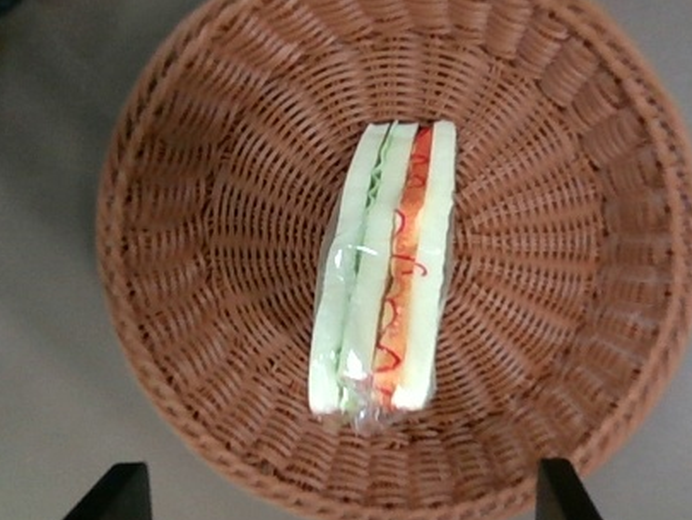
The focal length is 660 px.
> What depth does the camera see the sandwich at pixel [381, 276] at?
11.1 inches
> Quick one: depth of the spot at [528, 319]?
13.9 inches
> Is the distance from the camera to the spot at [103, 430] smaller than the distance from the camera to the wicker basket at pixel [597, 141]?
No
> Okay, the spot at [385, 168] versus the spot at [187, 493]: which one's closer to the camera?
The spot at [385, 168]
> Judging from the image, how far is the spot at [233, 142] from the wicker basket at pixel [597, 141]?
7.5 inches
